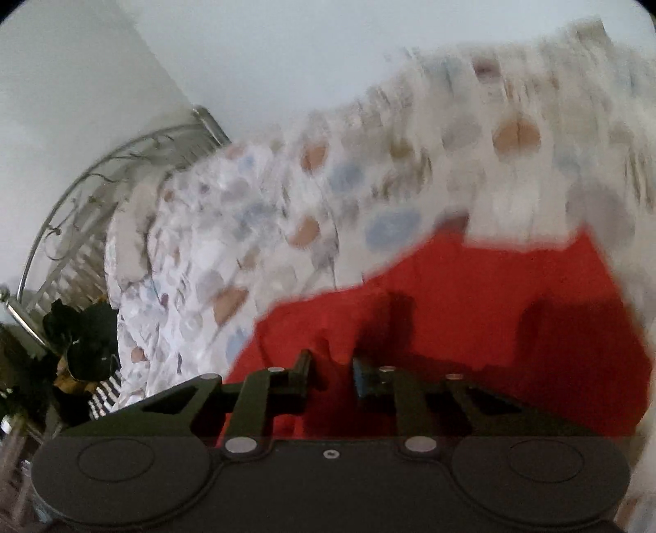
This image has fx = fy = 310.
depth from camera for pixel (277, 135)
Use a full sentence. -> The camera depth at pixel (277, 135) is 0.589 m.
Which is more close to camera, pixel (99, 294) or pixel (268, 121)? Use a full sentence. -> In the comparison between pixel (99, 294) and pixel (268, 121), the closer to the camera is pixel (99, 294).
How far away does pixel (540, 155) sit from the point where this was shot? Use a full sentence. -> Pixel (540, 155) sits 0.239 m from the camera.
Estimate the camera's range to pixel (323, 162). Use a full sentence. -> The distance from the camera to pixel (323, 162) comes out to 0.432 m.
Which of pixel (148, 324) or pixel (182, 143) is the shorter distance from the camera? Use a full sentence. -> In the depth comparison of pixel (148, 324) and pixel (182, 143), the closer one is pixel (148, 324).
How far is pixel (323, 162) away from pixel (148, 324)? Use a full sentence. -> distance from pixel (323, 162) to pixel (148, 324) is roughly 0.551 m
